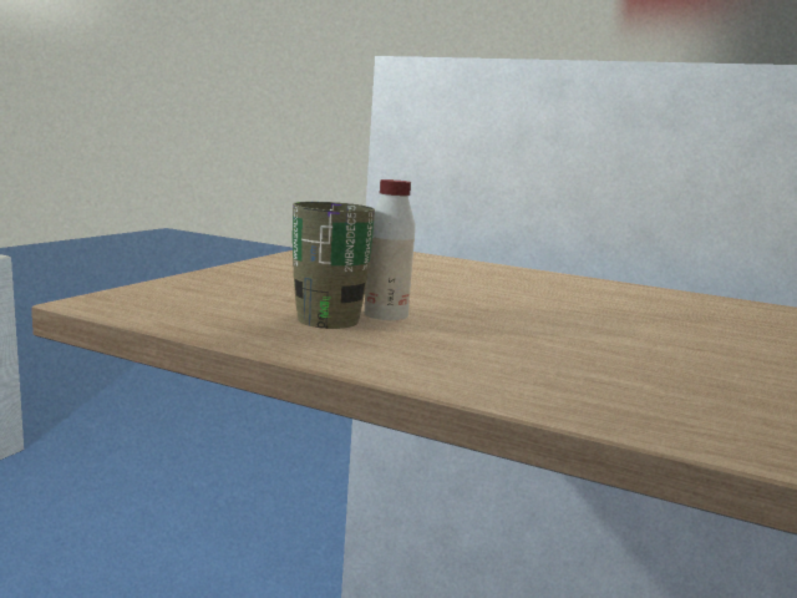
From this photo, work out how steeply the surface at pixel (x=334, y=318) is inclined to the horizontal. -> Approximately 81°.
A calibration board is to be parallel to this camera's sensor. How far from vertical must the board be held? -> Approximately 14°.
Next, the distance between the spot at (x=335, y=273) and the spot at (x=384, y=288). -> Approximately 6.9cm.
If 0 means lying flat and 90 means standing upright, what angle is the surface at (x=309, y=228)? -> Approximately 89°.
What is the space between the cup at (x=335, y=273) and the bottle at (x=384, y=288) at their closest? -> Approximately 0.6cm.
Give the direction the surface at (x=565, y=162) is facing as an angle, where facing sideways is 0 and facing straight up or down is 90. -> Approximately 0°.
